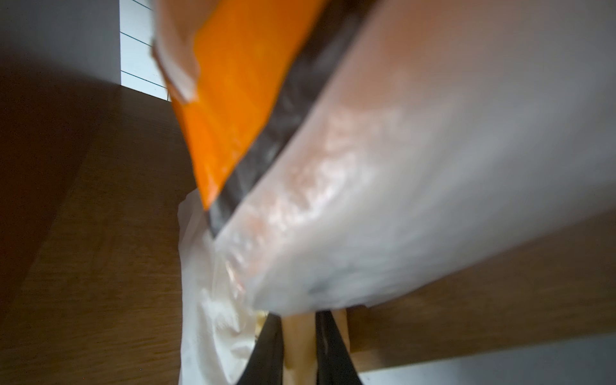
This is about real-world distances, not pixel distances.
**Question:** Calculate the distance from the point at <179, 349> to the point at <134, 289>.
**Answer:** approximately 51 millimeters

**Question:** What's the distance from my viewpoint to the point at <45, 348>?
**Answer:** approximately 111 millimeters

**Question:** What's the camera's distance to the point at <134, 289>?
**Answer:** approximately 150 millimeters

